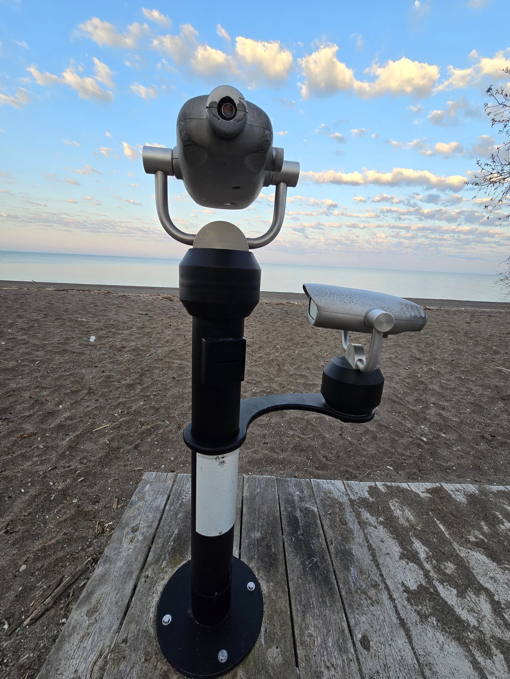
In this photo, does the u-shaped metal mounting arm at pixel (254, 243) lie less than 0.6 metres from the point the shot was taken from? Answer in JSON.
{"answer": false}
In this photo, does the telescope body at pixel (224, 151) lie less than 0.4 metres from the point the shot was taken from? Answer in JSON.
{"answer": false}
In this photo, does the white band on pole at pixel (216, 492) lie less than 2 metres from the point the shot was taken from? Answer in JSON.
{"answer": true}
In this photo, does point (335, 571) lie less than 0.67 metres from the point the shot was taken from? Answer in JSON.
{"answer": false}
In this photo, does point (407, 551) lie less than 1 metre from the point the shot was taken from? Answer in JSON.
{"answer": false}
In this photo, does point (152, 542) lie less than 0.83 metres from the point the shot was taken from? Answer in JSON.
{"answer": false}
